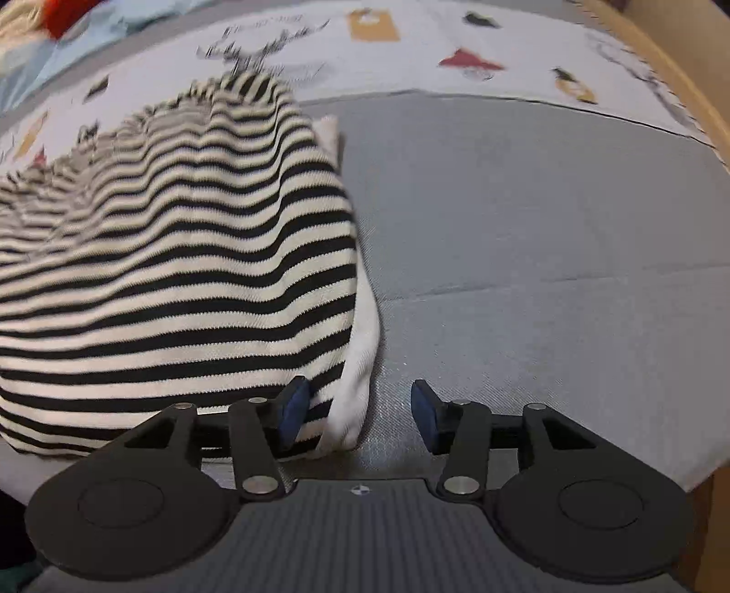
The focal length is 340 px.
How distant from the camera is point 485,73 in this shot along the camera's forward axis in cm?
28.9

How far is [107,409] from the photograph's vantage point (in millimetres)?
138

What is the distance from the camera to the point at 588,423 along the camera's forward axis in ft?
0.558

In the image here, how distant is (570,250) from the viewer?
0.210 m

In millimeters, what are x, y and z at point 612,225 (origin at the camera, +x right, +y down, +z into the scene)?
(203, -66, 219)

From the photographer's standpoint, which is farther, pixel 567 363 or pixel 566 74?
pixel 566 74

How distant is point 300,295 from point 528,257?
0.149 m

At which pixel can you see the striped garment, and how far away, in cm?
(182, 273), 17.9 cm

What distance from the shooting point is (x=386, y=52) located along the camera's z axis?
30.3cm

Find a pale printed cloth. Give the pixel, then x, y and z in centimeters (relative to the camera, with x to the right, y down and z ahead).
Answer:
[410,59], at (5.2, -26.6, 29.7)

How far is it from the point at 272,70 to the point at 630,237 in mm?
385

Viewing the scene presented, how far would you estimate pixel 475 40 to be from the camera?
1.049ft

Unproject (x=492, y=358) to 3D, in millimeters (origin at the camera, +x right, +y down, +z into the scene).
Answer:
(76, 30, 187)

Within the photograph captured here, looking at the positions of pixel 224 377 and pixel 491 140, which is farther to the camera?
pixel 491 140

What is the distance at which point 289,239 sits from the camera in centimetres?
19.0

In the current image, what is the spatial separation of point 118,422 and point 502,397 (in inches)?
8.27

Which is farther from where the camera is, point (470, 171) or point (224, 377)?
point (470, 171)

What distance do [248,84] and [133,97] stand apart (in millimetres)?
228

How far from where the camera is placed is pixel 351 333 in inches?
6.38
